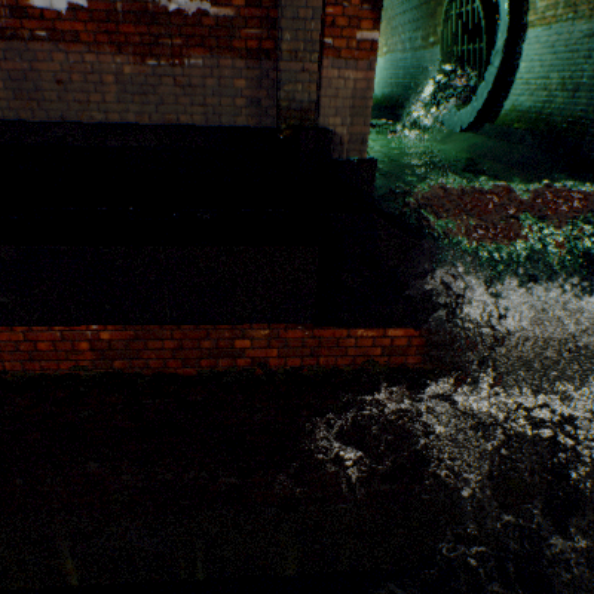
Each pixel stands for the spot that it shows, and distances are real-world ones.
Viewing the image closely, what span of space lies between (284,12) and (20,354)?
4.21 m

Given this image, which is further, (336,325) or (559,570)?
(559,570)

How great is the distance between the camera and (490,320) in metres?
4.36

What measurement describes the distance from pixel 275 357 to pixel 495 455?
3014mm

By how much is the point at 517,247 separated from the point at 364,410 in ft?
7.96

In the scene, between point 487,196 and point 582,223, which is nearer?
point 582,223

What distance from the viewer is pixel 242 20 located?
5362 mm

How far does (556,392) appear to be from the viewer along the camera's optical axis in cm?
514

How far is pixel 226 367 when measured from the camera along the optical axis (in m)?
4.37

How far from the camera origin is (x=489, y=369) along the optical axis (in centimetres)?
462

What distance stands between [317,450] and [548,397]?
2.60 m

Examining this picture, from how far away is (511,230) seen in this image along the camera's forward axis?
18.2 ft

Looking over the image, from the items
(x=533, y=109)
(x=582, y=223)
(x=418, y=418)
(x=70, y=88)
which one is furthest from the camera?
(x=533, y=109)

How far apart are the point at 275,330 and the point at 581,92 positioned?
7033 mm

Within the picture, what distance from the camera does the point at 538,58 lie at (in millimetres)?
9365

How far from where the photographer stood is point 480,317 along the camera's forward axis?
4.34 meters

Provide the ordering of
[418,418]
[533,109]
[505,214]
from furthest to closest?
[533,109] → [505,214] → [418,418]

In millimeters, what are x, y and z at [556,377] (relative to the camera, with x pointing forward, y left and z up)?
(5062, -2757, -894)

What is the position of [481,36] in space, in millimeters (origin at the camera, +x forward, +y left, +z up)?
(10809, -3847, 5331)

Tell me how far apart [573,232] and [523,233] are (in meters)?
0.63

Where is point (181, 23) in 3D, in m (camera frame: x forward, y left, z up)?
(5.31, 1.20, 2.79)

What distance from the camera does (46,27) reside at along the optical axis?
5187 mm

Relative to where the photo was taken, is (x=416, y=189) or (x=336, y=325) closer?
(x=336, y=325)
